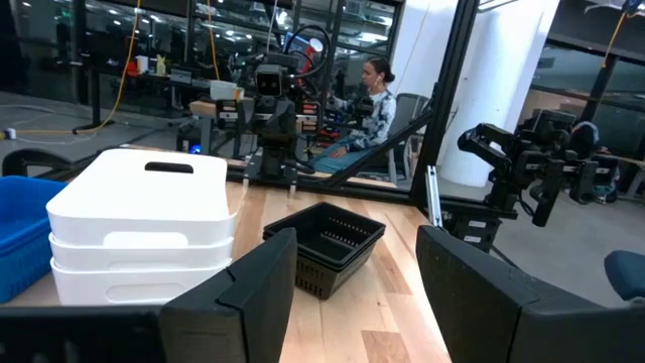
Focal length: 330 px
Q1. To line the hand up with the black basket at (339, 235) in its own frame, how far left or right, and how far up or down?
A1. Right by 0.4 inches, down by 7.8 inches.

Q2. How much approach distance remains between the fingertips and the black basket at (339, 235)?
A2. Approximately 14.4 inches.

